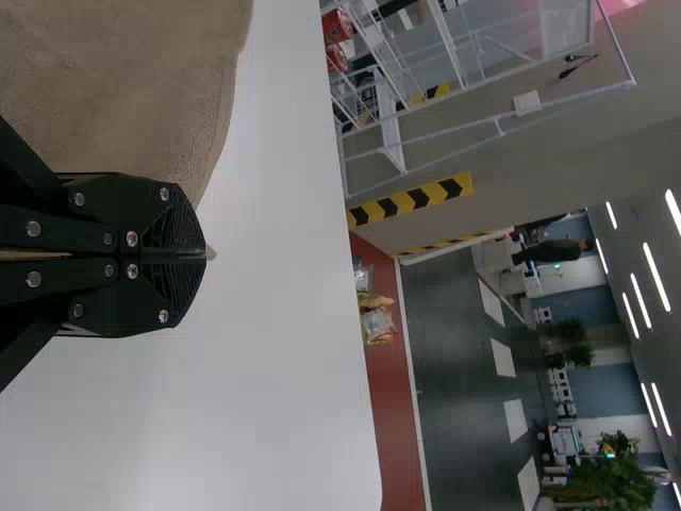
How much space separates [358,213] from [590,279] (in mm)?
10000

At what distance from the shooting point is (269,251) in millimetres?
466

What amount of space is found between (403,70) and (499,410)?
4822mm

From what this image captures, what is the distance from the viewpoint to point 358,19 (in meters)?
1.689

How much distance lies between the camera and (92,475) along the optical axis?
0.251m

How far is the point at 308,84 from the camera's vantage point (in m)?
0.657

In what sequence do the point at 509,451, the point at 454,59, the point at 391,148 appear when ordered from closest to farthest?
the point at 454,59, the point at 391,148, the point at 509,451

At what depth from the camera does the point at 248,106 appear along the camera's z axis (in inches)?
19.60

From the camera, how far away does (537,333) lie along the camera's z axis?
10.885m

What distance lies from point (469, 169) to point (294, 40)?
178.3cm

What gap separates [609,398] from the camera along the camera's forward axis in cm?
1020.0

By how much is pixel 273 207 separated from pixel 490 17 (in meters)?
2.634

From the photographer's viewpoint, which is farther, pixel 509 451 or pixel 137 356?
pixel 509 451

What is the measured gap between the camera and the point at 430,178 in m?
2.367

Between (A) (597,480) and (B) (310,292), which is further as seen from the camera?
(A) (597,480)

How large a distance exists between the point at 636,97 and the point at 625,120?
12.4 cm

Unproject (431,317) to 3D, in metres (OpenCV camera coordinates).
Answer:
(0.792, 0.598, 3.864)

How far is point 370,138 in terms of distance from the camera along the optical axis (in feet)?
8.163

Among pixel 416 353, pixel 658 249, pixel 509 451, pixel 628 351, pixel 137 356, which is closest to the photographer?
pixel 137 356

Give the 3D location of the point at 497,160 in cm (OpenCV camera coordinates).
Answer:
(80.0, -49.0, 220.2)

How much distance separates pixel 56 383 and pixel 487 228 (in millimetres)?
2845

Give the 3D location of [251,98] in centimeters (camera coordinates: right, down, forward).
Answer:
(-11.4, -18.9, 50.9)

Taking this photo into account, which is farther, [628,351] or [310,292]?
[628,351]
